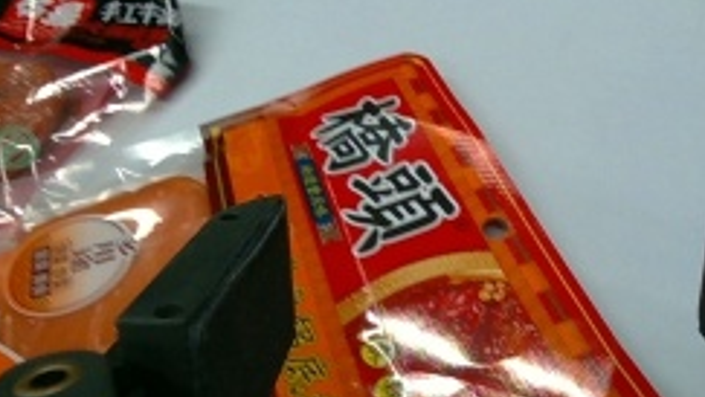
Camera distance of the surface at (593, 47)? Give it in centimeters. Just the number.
24.7

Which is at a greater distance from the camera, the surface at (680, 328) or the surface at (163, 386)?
surface at (680, 328)

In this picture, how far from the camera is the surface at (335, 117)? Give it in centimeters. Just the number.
22.7

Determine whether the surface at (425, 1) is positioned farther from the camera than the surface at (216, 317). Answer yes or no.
yes

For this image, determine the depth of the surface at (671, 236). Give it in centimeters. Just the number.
17.9

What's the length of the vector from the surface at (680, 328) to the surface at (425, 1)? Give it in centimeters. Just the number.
19.5

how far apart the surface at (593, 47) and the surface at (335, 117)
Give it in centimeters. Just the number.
11.1

